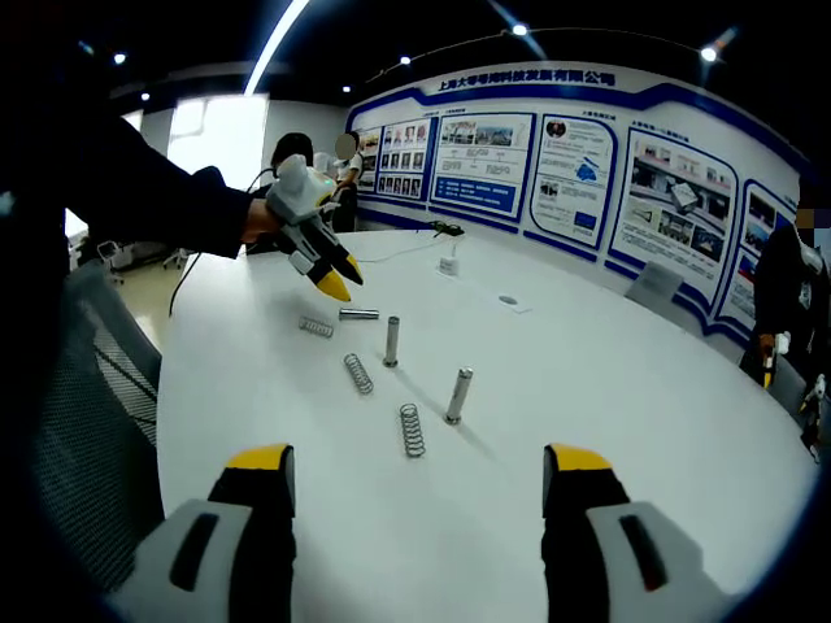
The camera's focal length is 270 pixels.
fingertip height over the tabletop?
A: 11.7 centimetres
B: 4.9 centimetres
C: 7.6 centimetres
C
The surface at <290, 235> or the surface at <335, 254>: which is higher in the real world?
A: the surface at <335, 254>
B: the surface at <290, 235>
B
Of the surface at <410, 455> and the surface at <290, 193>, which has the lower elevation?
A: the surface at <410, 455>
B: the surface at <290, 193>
A
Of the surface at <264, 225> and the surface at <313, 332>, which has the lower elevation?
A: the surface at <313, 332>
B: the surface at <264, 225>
A
